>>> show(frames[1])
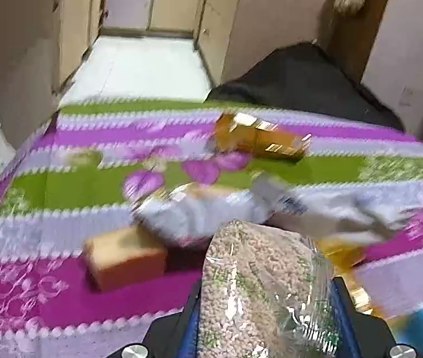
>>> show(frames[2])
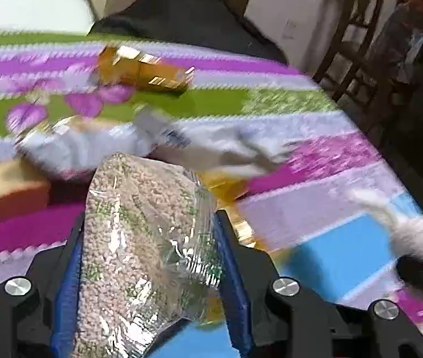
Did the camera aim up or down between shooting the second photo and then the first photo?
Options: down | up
up
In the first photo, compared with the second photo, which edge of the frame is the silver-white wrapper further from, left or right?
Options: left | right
left
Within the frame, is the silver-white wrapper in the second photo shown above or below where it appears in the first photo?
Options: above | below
above
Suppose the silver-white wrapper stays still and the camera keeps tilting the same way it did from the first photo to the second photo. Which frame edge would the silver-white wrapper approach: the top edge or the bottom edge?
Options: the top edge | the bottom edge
the top edge
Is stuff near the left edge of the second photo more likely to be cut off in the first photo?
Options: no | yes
no
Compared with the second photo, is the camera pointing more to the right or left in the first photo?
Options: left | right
left
